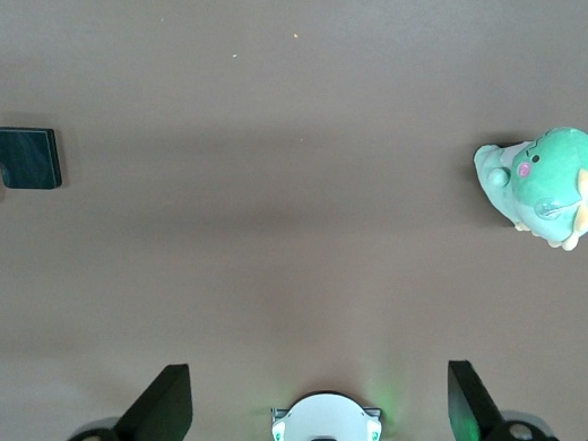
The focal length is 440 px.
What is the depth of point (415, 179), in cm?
62.1
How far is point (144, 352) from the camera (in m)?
0.712
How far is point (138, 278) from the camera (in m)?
0.668
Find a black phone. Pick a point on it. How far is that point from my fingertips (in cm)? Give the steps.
Where the fingertips would meet: pixel (319, 370), depth ≈ 16.4 cm
Black phone: pixel (25, 149), depth ≈ 58.5 cm
Forward = object depth − fingertip depth = 58.5 − 16.4 = 42.1 cm
Right of the fingertips ≈ -42.5 cm
Down from the fingertips ≈ -14.2 cm
Distance = √(forward² + right² + down²) = √(42.1² + (-42.5)² + (-14.2)²) = 61.5 cm
